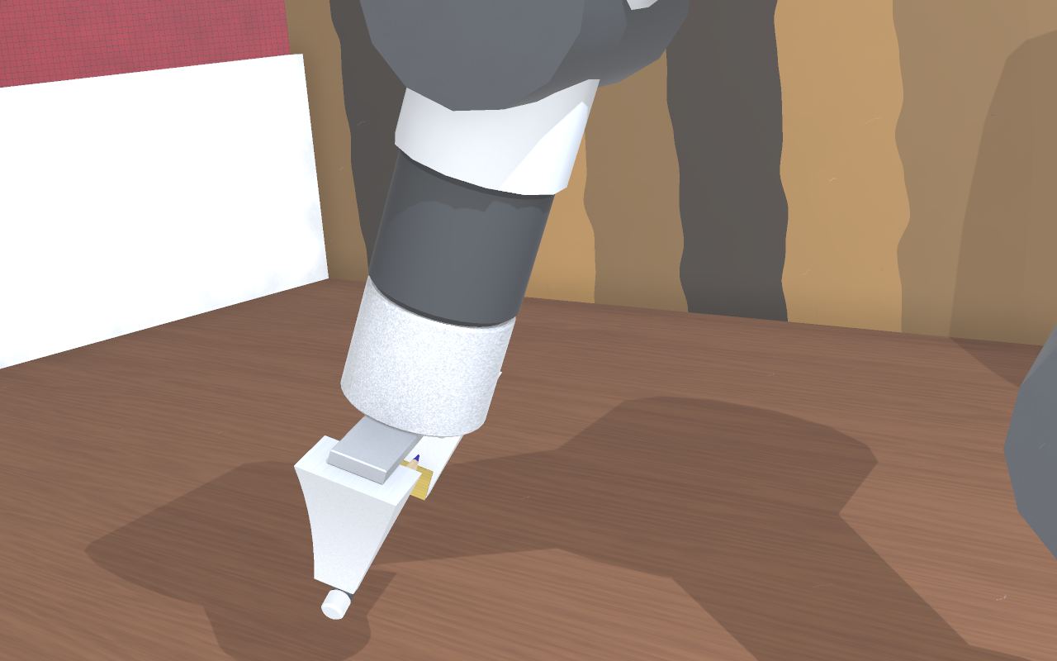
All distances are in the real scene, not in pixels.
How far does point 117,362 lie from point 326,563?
83.6cm

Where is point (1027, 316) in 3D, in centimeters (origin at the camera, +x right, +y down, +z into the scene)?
(39.3, -1.1, 112.0)

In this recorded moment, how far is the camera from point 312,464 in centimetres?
50.9

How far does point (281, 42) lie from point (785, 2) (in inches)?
51.42

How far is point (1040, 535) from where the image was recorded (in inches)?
16.27

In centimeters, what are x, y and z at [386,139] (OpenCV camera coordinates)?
(-15.3, -20.5, 152.6)

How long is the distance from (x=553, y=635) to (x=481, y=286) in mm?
239

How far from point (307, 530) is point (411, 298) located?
37.2cm

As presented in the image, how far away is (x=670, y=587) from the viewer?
2.403 feet

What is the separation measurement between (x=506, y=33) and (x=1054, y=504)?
0.22 m

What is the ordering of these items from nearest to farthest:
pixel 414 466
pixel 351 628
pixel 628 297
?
pixel 414 466, pixel 351 628, pixel 628 297

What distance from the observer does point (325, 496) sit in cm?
51.3

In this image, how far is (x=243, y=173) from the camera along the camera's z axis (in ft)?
5.02

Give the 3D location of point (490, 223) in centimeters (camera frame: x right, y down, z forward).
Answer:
(-1.4, -3.8, 50.6)

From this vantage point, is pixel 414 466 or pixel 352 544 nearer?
pixel 352 544

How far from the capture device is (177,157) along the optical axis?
1462 mm

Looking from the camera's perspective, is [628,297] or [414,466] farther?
[628,297]

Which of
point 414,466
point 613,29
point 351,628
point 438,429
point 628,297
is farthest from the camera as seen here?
point 628,297

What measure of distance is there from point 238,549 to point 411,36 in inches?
17.38

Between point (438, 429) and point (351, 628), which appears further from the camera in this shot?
point (351, 628)

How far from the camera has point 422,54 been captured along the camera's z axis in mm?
476

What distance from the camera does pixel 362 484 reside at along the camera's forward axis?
50.6cm

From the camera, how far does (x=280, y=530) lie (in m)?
0.86
